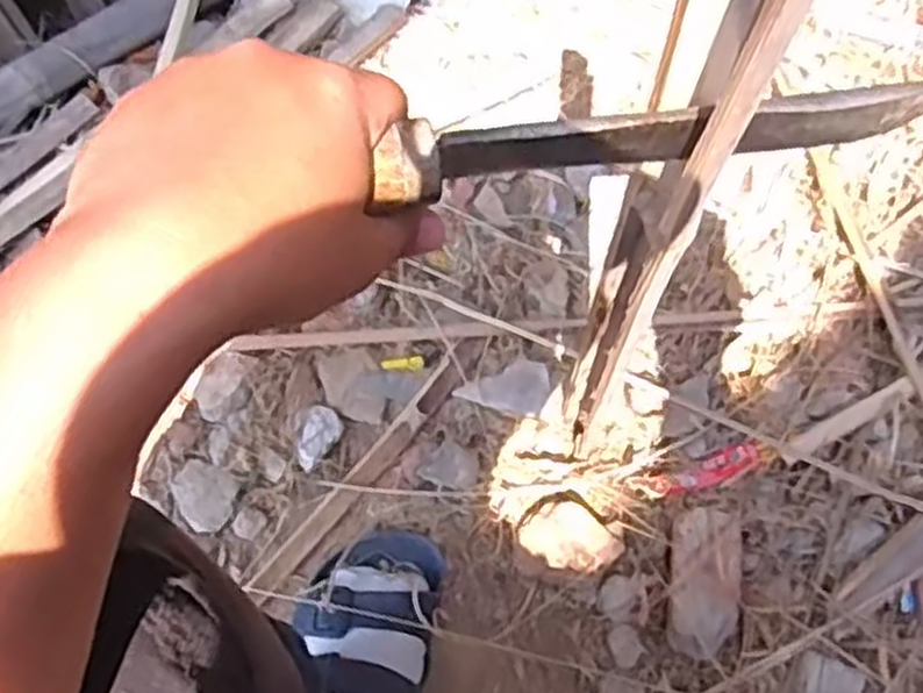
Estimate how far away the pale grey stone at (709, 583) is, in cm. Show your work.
Endpoints: (708, 507), (701, 659)
Physical span ≈ 11.7 cm
Span in the image = √((708 − 701)² + (659 − 507)²) = 152 px
Focal length ≈ 910 px
Depth = focal length × physical span / span in the image = 910 × 11.7 / 152 = 70.0 cm
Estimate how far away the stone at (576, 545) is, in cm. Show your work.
Endpoints: (513, 543), (624, 543)
Physical span ≈ 9.0 cm
Span in the image = 624 − 513 = 111 px
Depth = focal length × physical span / span in the image = 910 × 9.0 / 111 = 73.8 cm
